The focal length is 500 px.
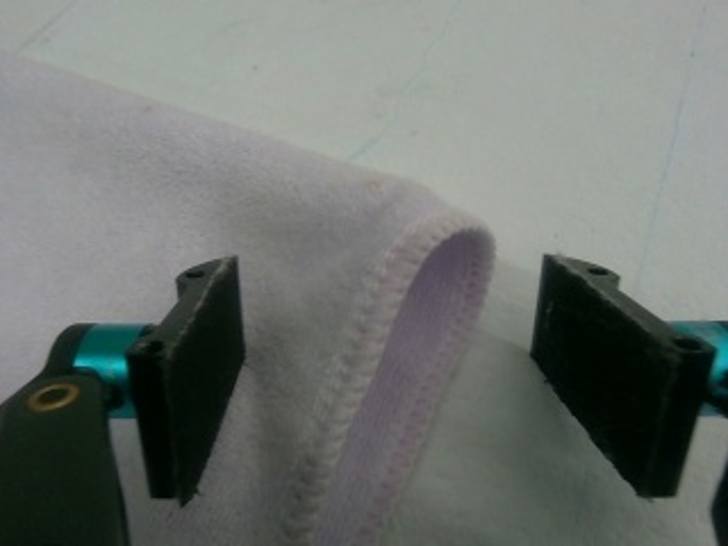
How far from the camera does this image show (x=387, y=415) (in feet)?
0.284

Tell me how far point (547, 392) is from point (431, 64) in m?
0.102

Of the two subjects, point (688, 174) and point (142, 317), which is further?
point (688, 174)

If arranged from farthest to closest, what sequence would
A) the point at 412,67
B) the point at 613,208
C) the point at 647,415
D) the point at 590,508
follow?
1. the point at 412,67
2. the point at 613,208
3. the point at 590,508
4. the point at 647,415

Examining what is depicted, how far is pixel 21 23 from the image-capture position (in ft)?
0.553

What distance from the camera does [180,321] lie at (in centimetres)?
7.0

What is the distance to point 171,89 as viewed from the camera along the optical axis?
0.149 m

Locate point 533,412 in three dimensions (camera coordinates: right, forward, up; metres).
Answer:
(0.034, 0.101, -0.028)

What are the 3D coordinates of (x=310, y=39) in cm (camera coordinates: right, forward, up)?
(-1.7, 15.9, 7.6)

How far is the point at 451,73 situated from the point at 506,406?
99 mm

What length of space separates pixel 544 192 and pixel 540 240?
0.58 inches

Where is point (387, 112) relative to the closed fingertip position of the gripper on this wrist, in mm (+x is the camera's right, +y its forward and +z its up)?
(4, 29, 52)

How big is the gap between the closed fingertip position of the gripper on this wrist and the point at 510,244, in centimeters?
3.5

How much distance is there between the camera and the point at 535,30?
0.158 meters

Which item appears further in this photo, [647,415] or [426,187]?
[426,187]

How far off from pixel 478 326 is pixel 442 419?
20mm

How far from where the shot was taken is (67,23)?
0.550 feet

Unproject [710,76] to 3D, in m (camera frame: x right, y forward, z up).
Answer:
(0.099, 0.146, 0.057)

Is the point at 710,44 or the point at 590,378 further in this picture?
the point at 710,44

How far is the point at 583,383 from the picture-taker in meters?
0.080

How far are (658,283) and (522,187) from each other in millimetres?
38

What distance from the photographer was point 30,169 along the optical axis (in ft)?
0.404

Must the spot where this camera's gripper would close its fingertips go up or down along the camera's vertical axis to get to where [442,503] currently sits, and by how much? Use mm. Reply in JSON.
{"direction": "down", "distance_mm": 37}

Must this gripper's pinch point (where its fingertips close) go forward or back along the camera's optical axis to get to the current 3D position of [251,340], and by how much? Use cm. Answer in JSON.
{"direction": "back", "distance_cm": 1.9}

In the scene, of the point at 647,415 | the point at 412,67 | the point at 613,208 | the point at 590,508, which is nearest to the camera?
the point at 647,415

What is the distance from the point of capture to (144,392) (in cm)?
6.3
